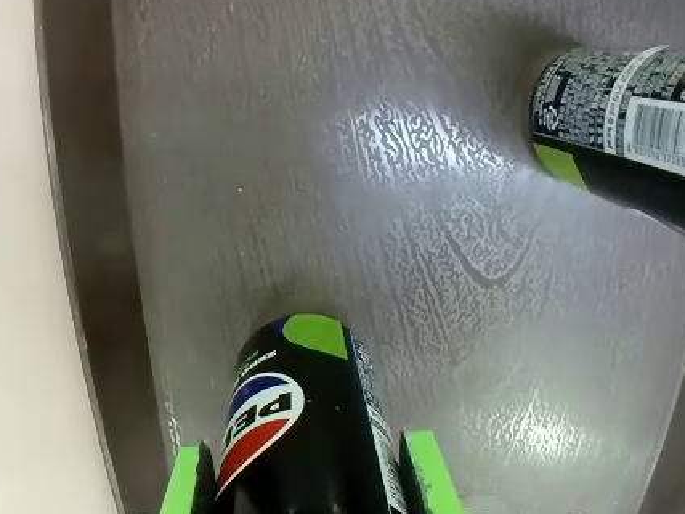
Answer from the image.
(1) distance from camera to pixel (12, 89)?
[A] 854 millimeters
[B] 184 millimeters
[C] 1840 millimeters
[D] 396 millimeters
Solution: [B]
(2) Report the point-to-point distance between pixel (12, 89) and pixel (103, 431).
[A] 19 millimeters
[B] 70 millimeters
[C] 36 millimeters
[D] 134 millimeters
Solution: [D]
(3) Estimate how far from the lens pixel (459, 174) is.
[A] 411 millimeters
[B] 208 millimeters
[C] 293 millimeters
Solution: [B]
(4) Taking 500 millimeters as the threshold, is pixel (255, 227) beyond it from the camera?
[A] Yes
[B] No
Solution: [B]
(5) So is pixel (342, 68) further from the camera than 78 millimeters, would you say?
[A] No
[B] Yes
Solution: [B]
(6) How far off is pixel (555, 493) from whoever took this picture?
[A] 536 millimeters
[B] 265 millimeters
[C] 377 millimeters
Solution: [B]
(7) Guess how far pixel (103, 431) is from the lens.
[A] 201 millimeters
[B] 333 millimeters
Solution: [A]
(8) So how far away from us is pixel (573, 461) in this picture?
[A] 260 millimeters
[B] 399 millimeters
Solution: [A]
